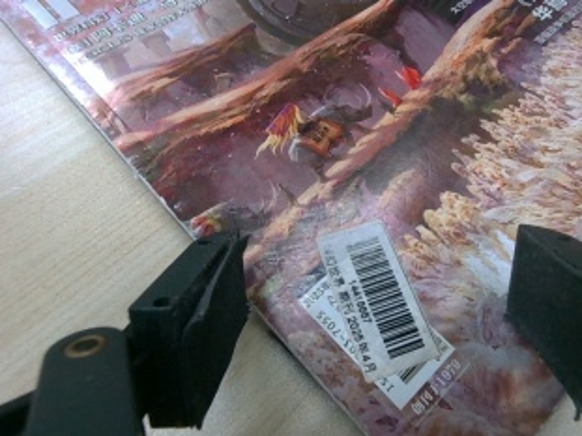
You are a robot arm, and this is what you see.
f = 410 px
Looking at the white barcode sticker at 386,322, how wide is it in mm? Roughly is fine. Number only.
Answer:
18
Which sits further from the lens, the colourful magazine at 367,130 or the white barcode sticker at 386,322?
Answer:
colourful magazine
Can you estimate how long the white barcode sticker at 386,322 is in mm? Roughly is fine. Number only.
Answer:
38
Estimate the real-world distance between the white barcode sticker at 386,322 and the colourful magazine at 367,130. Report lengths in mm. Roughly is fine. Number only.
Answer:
62
